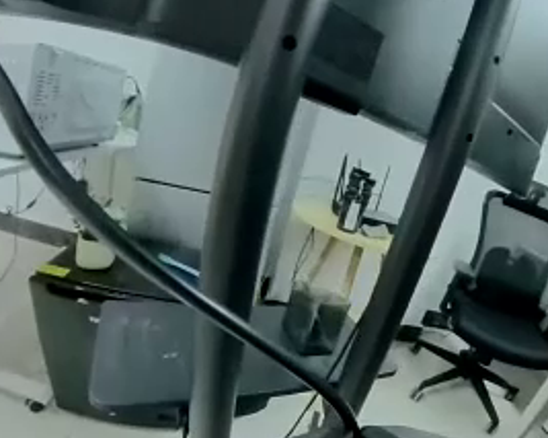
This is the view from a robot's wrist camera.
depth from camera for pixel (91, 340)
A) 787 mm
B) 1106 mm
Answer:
A)
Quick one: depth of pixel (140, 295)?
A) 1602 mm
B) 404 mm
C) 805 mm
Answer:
C)
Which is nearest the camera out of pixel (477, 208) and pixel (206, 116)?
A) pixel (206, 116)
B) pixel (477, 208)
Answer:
A)
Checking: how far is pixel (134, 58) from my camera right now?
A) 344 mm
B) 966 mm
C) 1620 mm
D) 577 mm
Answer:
C)
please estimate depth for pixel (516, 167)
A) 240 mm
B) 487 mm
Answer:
B)
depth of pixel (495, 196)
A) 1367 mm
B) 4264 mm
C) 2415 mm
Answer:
A)
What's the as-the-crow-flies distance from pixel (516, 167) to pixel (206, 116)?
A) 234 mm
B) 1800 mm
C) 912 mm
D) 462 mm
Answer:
C)
